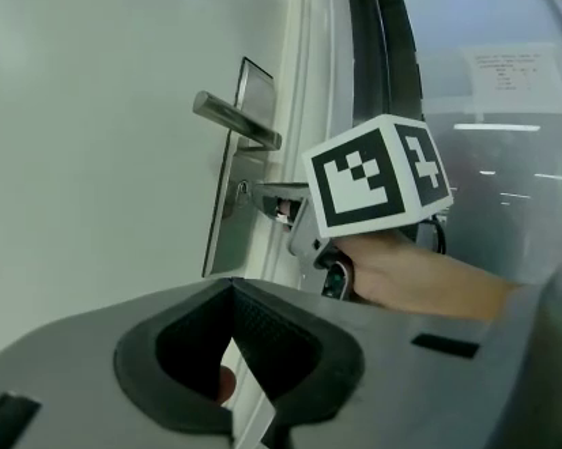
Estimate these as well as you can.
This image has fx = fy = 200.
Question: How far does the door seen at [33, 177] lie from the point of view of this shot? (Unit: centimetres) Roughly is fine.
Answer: 9 cm

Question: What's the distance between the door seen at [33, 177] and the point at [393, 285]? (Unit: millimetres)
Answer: 321 mm

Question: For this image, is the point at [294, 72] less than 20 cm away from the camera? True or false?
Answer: false

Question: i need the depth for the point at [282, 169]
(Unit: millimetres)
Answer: 319 mm

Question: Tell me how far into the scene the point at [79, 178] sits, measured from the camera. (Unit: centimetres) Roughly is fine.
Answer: 13 cm

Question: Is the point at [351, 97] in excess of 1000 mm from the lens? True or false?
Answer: false

